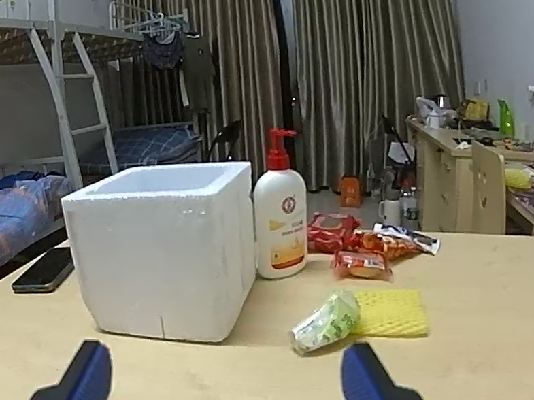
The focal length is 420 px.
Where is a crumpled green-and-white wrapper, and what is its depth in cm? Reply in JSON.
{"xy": [327, 320], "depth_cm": 39.4}
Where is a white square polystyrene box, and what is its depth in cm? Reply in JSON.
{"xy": [167, 252], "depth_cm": 40.6}
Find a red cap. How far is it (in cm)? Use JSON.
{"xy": [278, 160], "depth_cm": 52.9}
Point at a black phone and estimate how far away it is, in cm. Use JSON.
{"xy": [45, 271], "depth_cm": 62.9}
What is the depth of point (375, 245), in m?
0.591
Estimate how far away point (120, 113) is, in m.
4.230
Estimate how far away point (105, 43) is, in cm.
275.2
